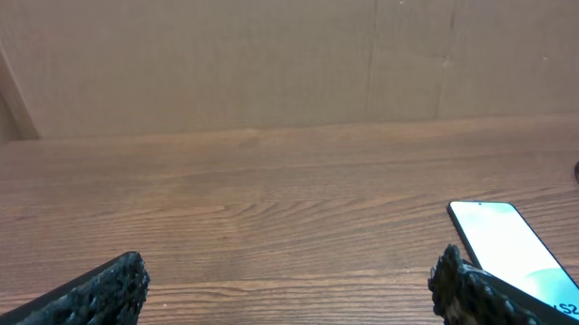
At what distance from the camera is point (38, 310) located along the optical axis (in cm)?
6.1

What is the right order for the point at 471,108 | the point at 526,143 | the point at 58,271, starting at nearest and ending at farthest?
1. the point at 58,271
2. the point at 526,143
3. the point at 471,108

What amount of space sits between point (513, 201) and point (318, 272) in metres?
0.276

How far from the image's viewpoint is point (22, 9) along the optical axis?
509 mm

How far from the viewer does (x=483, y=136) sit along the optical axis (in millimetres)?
541

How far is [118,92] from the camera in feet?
1.911

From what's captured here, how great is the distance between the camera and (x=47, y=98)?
583 millimetres

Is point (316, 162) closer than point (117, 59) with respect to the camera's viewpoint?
Yes

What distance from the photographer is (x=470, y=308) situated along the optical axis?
3.10 inches

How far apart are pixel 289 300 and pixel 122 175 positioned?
0.352m

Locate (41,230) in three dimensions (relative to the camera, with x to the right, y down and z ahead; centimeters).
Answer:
(-30.6, 8.4, 37.9)

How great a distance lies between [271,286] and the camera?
292 millimetres

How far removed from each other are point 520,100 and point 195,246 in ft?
2.222

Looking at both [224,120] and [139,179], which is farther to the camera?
[224,120]

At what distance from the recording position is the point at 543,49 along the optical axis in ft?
1.858

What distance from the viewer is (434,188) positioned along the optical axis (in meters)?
0.413

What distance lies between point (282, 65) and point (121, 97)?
0.314 meters

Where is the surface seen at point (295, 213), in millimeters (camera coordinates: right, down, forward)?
(8, 64, 382)

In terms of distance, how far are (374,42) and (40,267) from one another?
0.580 meters

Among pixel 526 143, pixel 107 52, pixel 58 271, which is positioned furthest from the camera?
pixel 107 52

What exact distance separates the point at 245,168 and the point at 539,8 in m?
0.593

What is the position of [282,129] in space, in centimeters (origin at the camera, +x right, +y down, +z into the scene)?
(-1.4, -6.7, 61.2)
